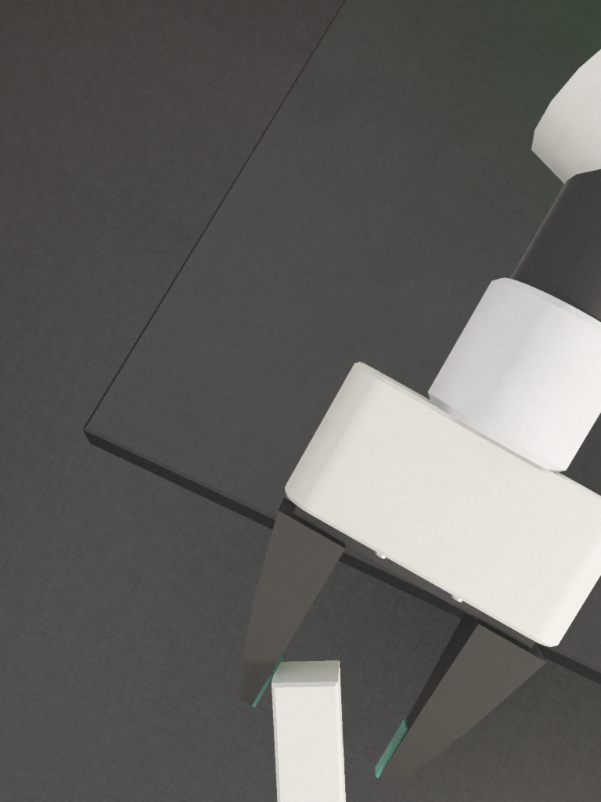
Question: Please verify whether the lens is less than 20 cm from point (331, 759).
a: Yes b: No
Answer: b

Question: What is the depth value of point (332, 800)?
a: 60.4 cm b: 36.9 cm
Answer: b

Question: Calculate the distance from point (511, 635) to point (305, 622).
a: 94.3 cm b: 58.4 cm c: 245.9 cm d: 152.3 cm
Answer: a

Question: Tell me: point (317, 770) or point (230, 597), which is nearer the camera?
a: point (317, 770) b: point (230, 597)
Answer: a

